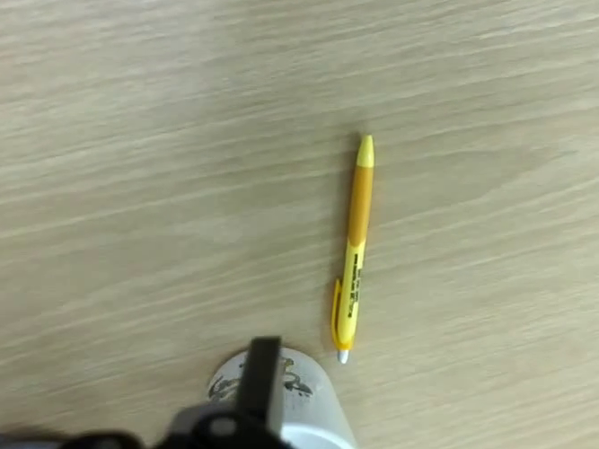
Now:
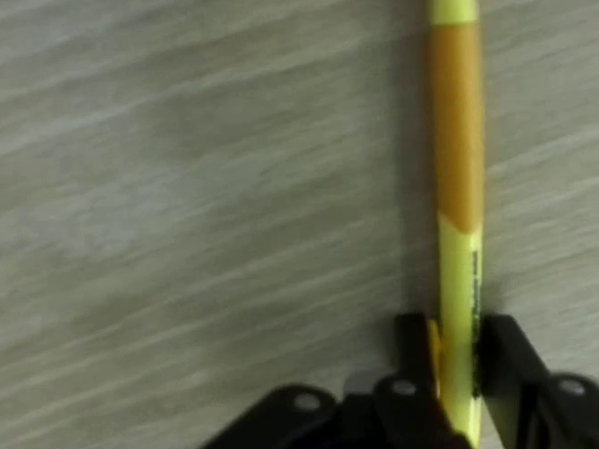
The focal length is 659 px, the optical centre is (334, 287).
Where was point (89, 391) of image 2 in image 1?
[208, 300]
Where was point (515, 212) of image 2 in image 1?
[403, 239]
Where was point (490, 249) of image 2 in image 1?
[390, 255]
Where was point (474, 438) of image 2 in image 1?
[377, 337]
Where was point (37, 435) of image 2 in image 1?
[179, 319]
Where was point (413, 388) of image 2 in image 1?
on the gripper
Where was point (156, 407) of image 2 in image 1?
[236, 310]
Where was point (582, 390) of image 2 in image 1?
on the gripper
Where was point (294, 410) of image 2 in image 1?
on the gripper
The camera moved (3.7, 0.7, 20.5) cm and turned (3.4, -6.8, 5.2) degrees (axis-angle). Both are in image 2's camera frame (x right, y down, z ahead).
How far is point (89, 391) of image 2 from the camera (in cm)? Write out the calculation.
Match in image 1: (208, 300)
Lens distortion: small
Corrected for the turn = (208, 300) rotated by (-3.4, 6.8, -5.2) degrees = (291, 346)
Shift in x = 291 - 89 = 202 px
Pixels from centre = 291 - 334 = -43 px
Depth = (focal length × move right - pixels from centre × move ahead) / shift = (659 × 3.7 - (-43) × 20.5) / 202 = (2438.3 - (-881.5)) / 202 = 3319.8 / 202 = 16.4 cm
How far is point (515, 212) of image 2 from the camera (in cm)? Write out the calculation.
Match in image 1: (403, 239)
Lens distortion: small
Corrected for the turn = (403, 239) rotated by (-3.4, 6.8, -5.2) degrees = (480, 268)
Shift in y = 268 - 212 = 56 px
Pixels from centre = 268 - 287 = -19 px
Depth = (focal length × move down - pixels from centre × move ahead) / shift = (659 × 0.7 - (-19) × 20.5) / 56 = (461.3 - (-389.5)) / 56 = 850.8 / 56 = 15.2 cm
